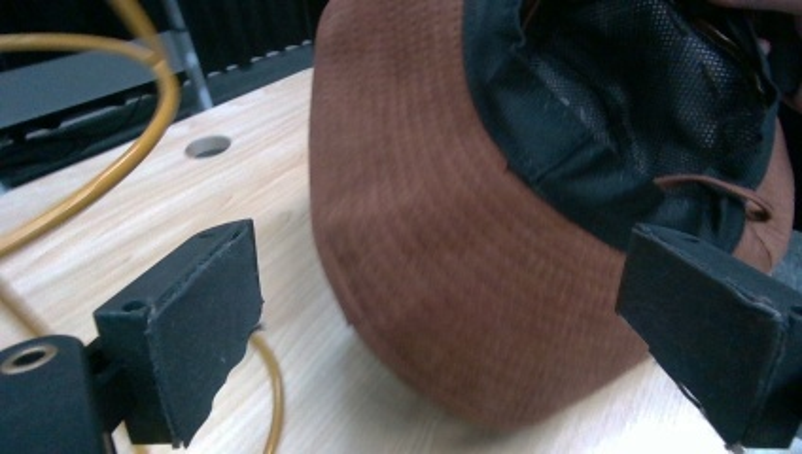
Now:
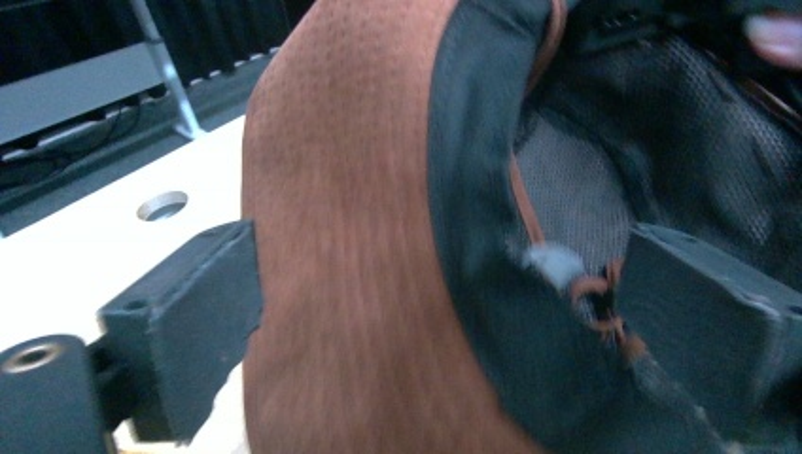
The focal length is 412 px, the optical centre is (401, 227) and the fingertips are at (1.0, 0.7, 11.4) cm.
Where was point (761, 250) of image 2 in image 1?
[709, 151]
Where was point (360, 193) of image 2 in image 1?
[410, 62]
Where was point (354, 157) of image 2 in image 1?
[407, 37]
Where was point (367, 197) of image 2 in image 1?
[416, 62]
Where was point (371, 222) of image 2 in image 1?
[418, 79]
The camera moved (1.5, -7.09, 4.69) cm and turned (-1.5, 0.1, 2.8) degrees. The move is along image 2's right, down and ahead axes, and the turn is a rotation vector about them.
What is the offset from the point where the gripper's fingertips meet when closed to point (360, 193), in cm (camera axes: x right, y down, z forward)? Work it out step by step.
Same point in image 1: (410, 62)
Lens distortion: small
With the camera's turn undone = (410, 62) rotated by (1.5, -0.1, -2.8) degrees = (401, 49)
Disparity in y = 49 - 193 = -144 px
Pixels from centre = 49 - 227 = -178 px
Depth = (focal length * move down - pixels from centre * move ahead) / disparity = (412 * (-7.09) - (-178) * 4.69) / (-144) = (-2921.08 - (-834.82)) / (-144) = -2086.26 / (-144) = 14.5 cm
Right of the camera = (x - centre x) * depth / focal length = (360 - 401) * 14.5 / 412 = -1.4 cm
Down from the camera = (y - centre y) * depth / focal length = (193 - 227) * 14.5 / 412 = -1.2 cm
From the fingertips = (right, down, depth) - fingertips = (-1.4, -1.2, 14.5) - (1.0, 0.7, 11.4) = (-2.4, -1.9, 3.1) cm
Would the fingertips close on that exact spot? no
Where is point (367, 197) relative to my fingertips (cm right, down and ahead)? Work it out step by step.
Same point in image 1: (416, 62)
Lens distortion: small
With the camera's turn undone = (416, 62) rotated by (1.5, -0.1, -2.8) degrees = (407, 49)
Disparity in y = 49 - 197 = -148 px
Pixels from centre = 49 - 227 = -178 px
Depth = (focal length * move down - pixels from centre * move ahead) / disparity = (412 * (-7.09) - (-178) * 4.69) / (-148) = (-2921.08 - (-834.82)) / (-148) = -2086.26 / (-148) = 14.1 cm
Right of the camera = (x - centre x) * depth / focal length = (367 - 401) * 14.1 / 412 = -1.2 cm
Down from the camera = (y - centre y) * depth / focal length = (197 - 227) * 14.1 / 412 = -1.0 cm
From the fingertips = (right, down, depth) - fingertips = (-1.2, -1.0, 14.1) - (1.0, 0.7, 11.4) = (-2.2, -1.7, 2.7) cm
Would the fingertips close on that exact spot? no
